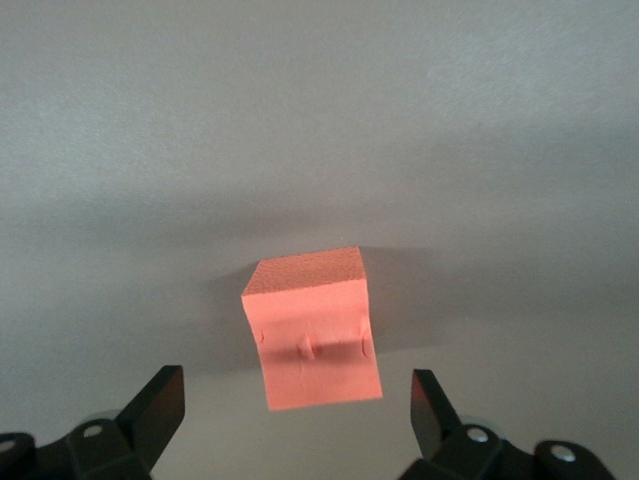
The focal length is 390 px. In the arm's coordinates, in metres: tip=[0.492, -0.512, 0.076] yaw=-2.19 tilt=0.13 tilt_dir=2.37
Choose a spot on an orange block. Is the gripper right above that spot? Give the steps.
Orange block: pixel (315, 330)
Going straight down, the gripper lands at: (300, 372)
Gap right in the picture ≈ 0.007 m
Gap up in the picture ≈ 0.020 m
Picture right, in the arm's axes = (cos(yaw), sin(yaw)) = (cos(-2.19), sin(-2.19)) = (-0.580, -0.814)
Picture up, in the arm's axes = (-sin(yaw), cos(yaw)) = (0.814, -0.580)
Move = gap right × picture right + gap up × picture up = 0.007 × (-0.580, -0.814) + 0.020 × (0.814, -0.580) = (0.012, -0.017) m
Goal = tip + move = (0.492, -0.512) + (0.012, -0.017) = (0.504, -0.529) m
Length of the move = √(0.012² + (-0.017)²) = 0.021 m
Lined up (within 0.02 m)? 0.021 ≥ 0.02, so no
